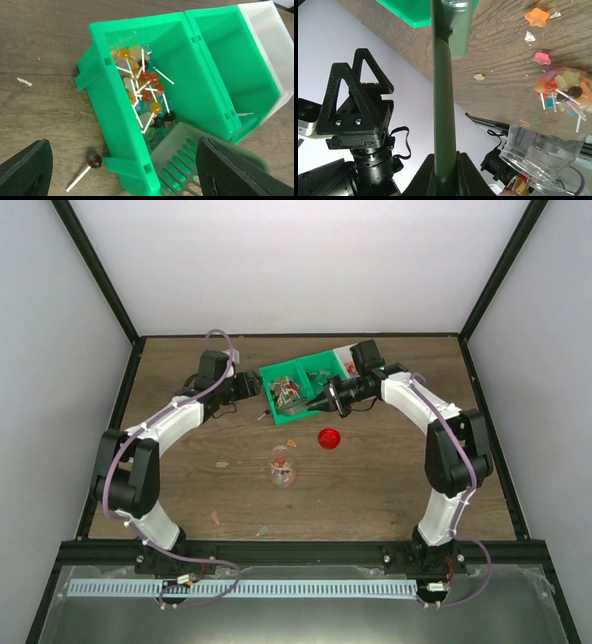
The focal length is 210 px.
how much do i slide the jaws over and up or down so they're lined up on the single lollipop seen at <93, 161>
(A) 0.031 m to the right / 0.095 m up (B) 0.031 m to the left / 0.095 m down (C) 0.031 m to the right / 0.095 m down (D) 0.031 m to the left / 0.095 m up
B
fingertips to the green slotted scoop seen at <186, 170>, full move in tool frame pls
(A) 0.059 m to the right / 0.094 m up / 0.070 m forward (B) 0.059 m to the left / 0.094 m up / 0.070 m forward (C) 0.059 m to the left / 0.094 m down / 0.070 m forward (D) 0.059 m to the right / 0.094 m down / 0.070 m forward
D
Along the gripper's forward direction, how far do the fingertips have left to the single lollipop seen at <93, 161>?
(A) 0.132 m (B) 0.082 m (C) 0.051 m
B
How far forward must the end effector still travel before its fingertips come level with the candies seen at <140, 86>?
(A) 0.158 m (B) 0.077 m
A
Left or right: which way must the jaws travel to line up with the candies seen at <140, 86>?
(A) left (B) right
B
